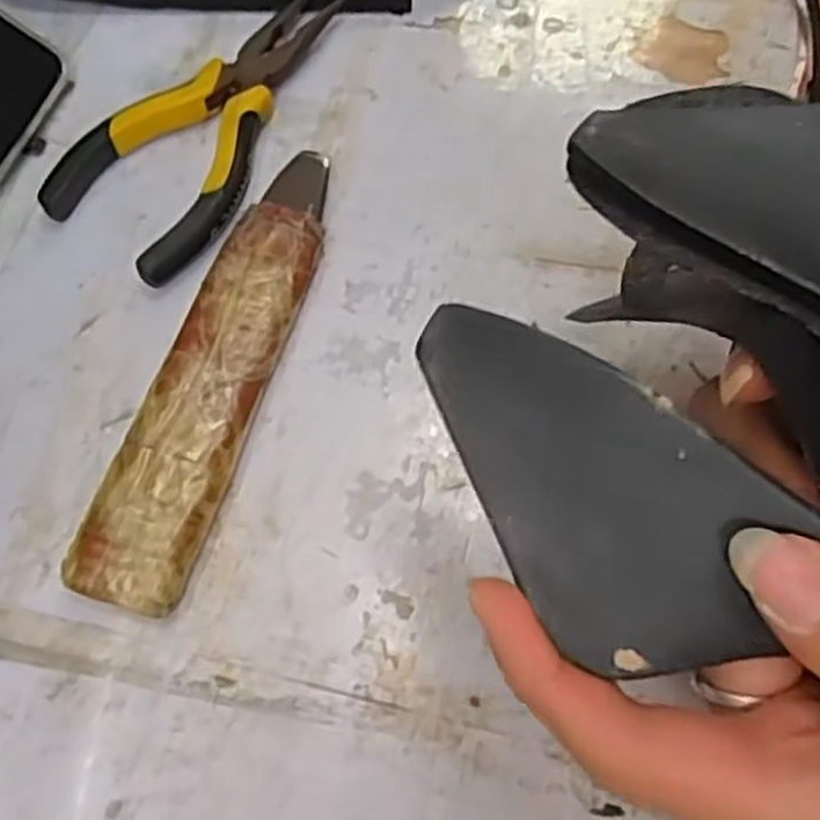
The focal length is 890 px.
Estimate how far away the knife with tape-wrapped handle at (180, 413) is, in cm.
33.5
